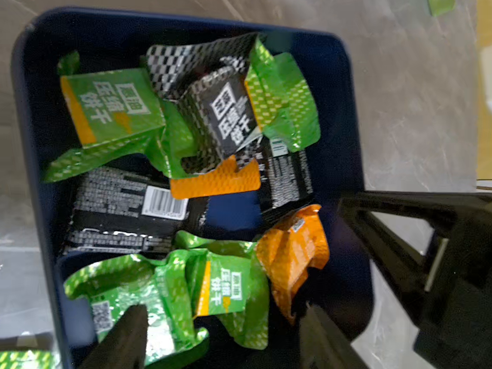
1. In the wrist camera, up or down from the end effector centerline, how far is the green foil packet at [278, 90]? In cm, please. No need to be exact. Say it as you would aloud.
four centimetres up
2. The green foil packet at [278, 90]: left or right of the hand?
right
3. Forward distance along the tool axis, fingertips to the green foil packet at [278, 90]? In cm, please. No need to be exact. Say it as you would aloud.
eleven centimetres
